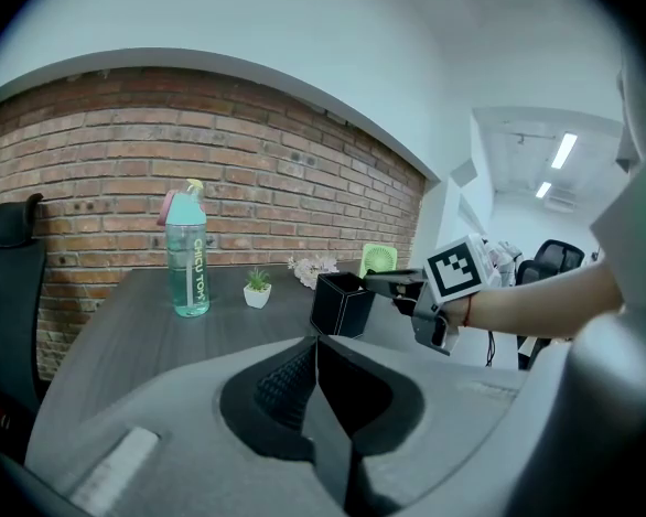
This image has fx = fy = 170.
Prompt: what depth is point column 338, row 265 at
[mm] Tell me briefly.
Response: Point column 338, row 265 sits about 811 mm away.

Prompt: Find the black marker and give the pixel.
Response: This photo doesn't show any black marker.

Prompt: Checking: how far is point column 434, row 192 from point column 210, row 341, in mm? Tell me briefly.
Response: About 1558 mm, straight-line.

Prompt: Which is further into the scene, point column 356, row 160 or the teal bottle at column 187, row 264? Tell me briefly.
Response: point column 356, row 160

